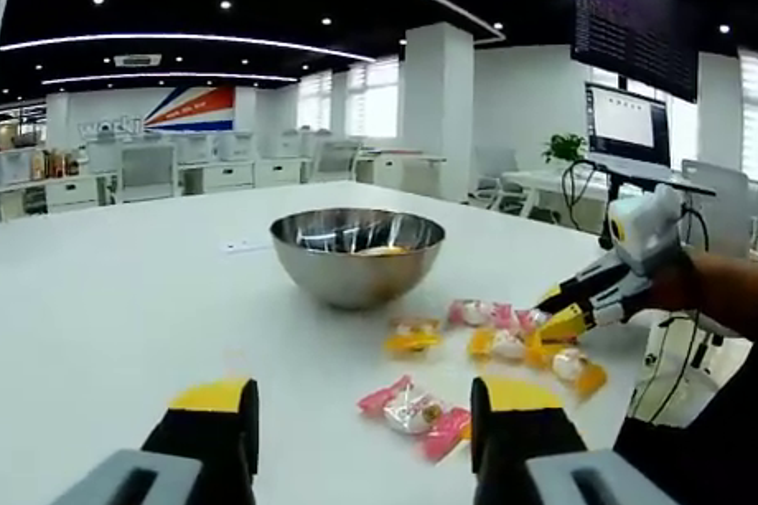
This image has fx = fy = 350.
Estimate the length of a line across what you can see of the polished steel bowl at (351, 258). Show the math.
Real size ≈ 15.4 cm
Edges: (279, 258), (434, 258)
Size in pixels = 434 - 279 = 155 px
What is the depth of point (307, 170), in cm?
290.6
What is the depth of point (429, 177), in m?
4.11
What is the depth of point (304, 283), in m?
0.35
